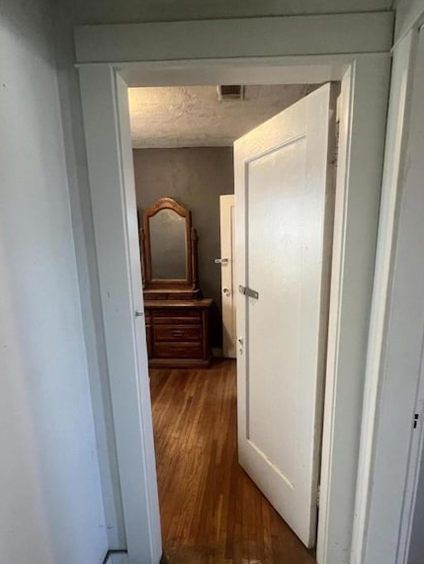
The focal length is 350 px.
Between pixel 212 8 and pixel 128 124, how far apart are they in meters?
0.42

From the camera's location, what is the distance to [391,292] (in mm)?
976

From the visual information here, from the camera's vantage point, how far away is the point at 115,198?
1.19 meters

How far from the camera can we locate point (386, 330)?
3.25 feet

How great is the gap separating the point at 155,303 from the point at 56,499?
2699mm

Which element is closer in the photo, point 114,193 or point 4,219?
point 4,219

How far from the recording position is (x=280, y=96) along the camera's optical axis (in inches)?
95.9

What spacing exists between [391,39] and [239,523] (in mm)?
2030

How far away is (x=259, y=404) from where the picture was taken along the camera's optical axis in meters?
1.80

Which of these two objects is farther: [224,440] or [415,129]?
[224,440]

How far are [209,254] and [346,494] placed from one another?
3026mm

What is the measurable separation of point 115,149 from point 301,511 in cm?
165

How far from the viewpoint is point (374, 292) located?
109 centimetres

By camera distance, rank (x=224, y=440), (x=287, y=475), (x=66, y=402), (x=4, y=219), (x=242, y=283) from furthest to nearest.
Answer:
(x=224, y=440) → (x=242, y=283) → (x=287, y=475) → (x=66, y=402) → (x=4, y=219)

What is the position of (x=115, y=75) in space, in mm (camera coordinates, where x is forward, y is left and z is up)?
(1166, 290, 619)

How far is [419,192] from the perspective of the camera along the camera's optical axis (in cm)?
94

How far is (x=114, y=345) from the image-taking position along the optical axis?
1235 mm

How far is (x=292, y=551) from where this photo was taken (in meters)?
1.44

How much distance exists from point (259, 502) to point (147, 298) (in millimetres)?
2403

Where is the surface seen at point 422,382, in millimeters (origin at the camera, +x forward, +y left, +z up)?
(987, -644, -311)

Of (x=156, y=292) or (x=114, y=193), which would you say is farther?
(x=156, y=292)

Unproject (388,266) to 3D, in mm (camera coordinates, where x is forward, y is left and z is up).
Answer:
(985, -516, 40)

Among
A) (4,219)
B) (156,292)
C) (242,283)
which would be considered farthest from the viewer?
(156,292)
